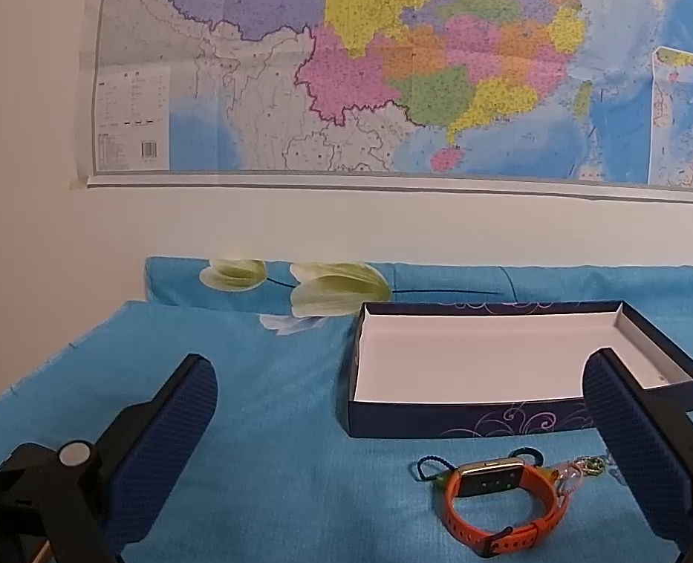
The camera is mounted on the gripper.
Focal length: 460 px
If I'm looking through this camera, how far away is the surface at (192, 98)? Roughly is fine. Spell it out.
Answer: Fifty-four centimetres.
Depth reading at the surface at (610, 176)? Roughly is fine. Spell it out.
Answer: Fifty centimetres.
Quick one: the surface at (205, 226) or the surface at (390, 326), which is farther out from the camera?
Answer: The surface at (205, 226).
Which lies at the greater depth: the surface at (426, 505) or the surface at (262, 184)?
Answer: The surface at (262, 184).
distance camera the surface at (423, 521)
Roughly is fine. Spell it out.
Answer: Twenty-four centimetres.
Could you tell me how far apart the surface at (205, 226) and the surface at (262, 184) really are? Roughly is fine. Spell it out.
Answer: Ten centimetres.
